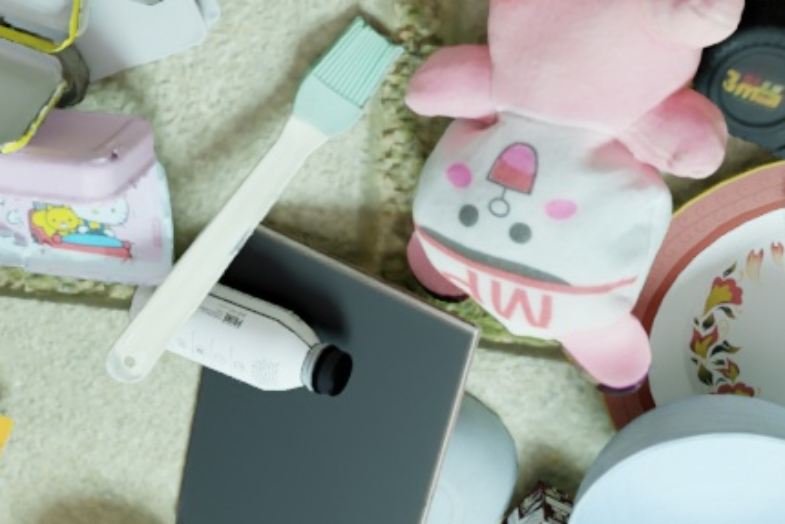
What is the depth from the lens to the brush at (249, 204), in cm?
81.0
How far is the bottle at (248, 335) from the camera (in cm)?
83.9
